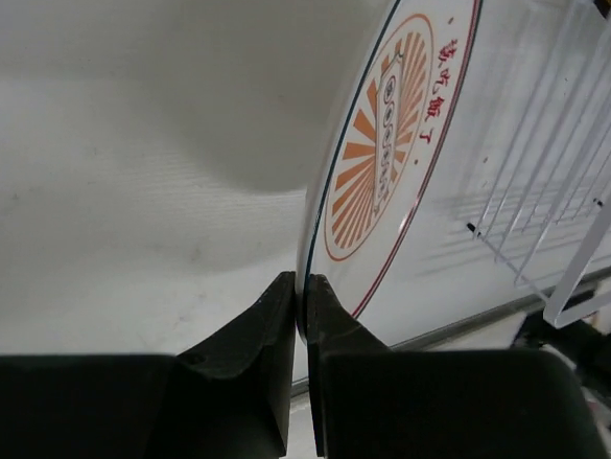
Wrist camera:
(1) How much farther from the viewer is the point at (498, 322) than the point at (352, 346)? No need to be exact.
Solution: 45 centimetres
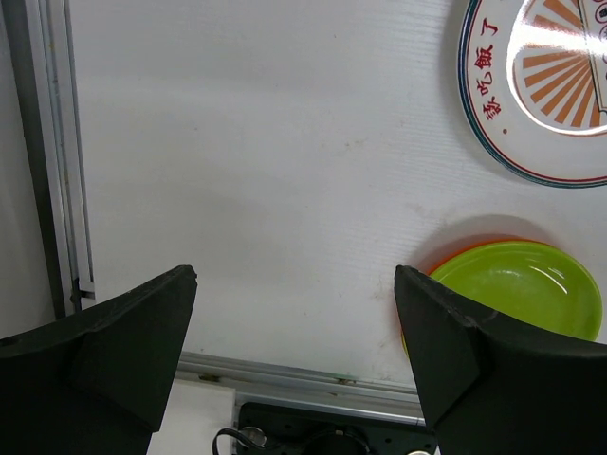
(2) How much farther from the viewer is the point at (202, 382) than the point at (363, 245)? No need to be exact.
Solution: 6 centimetres
